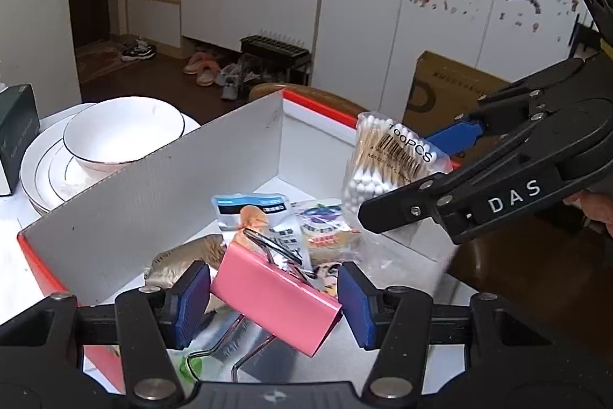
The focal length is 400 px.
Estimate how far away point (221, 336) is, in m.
0.227
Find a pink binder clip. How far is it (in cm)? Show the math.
Pixel: (267, 294)
Endpoints: (224, 255), (332, 326)
Size in pixels = √((332 − 224)² + (326 − 255)²) = 129 px
True size ≈ 4.9 cm
Distance = focal length × true size ÷ size in pixels = 400 × 4.9 ÷ 129 = 15.2 cm
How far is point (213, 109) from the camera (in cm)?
211.2
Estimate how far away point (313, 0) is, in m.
1.859
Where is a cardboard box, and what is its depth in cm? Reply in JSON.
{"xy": [446, 87], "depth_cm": 152.3}
